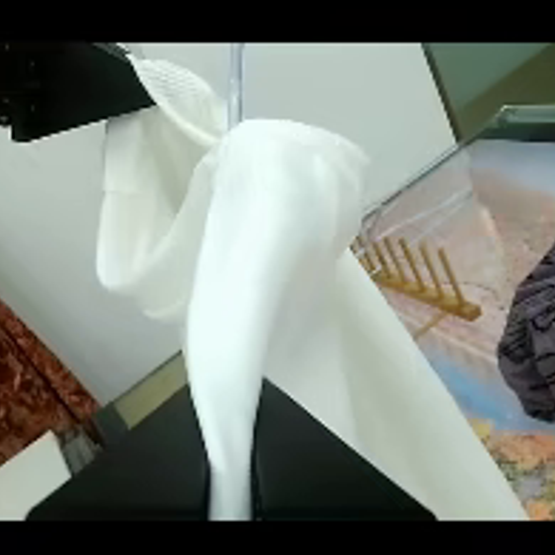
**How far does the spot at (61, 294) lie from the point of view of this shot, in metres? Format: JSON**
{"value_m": 1.205}

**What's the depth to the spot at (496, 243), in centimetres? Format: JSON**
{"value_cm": 102.1}

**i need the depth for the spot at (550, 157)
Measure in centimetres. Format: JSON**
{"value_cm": 119.2}

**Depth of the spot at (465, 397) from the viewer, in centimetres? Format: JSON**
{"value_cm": 75.5}

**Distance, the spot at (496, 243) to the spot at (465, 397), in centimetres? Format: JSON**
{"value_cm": 34.6}

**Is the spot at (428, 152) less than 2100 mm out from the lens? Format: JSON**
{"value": true}

